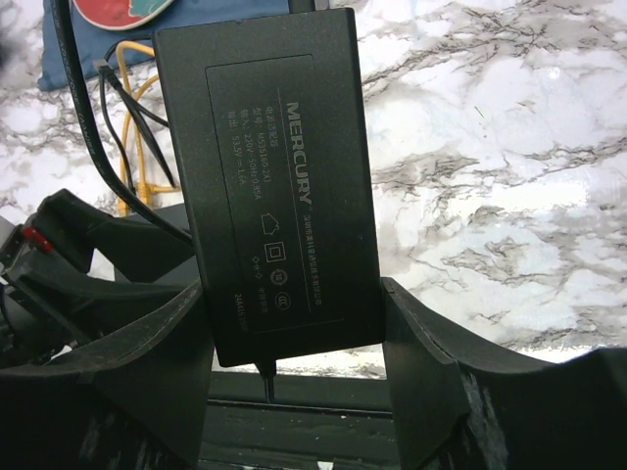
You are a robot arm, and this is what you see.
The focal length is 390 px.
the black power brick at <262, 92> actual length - 10.3 centimetres
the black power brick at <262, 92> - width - 5.6 centimetres
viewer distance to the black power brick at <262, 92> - 10.9 centimetres
